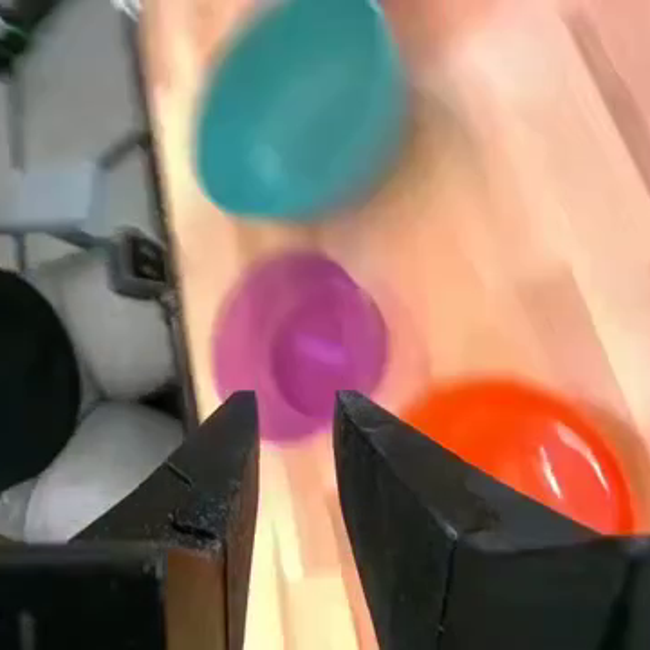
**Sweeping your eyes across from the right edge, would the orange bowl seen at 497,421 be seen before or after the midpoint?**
Before.

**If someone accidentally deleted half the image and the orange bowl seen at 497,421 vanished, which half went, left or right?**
Right.

